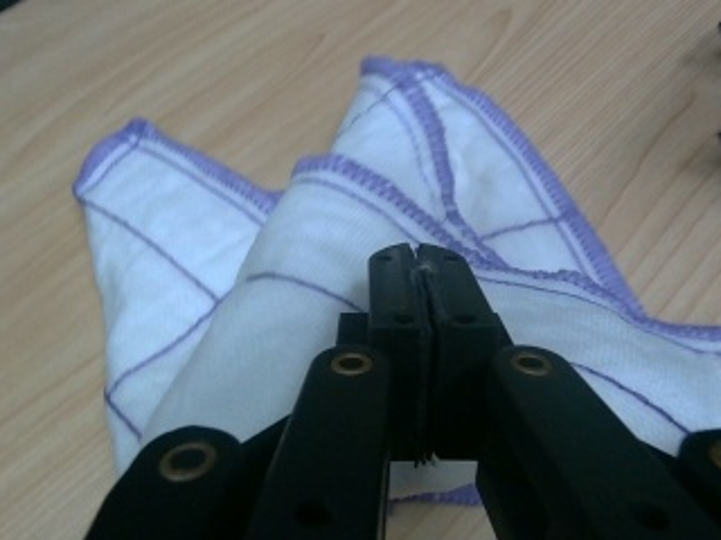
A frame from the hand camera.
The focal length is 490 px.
**Camera-wise, point (73, 365) or point (264, 102), which is closer?**
point (73, 365)

**how much behind point (472, 349) is point (269, 343)
Measure in meters.**
0.065

**Using depth, how far is point (269, 343) from point (618, 275)? Measure in meters.**
0.114

**Compare the depth of point (296, 163) and point (618, 275); which is closer to the camera?**
point (618, 275)

**If I'm looking through this camera, how far away is point (708, 329)? Measure in meters.**
0.142

**What's the straight distance from point (296, 163) over to point (264, 102)? Measure in meters.**
0.058

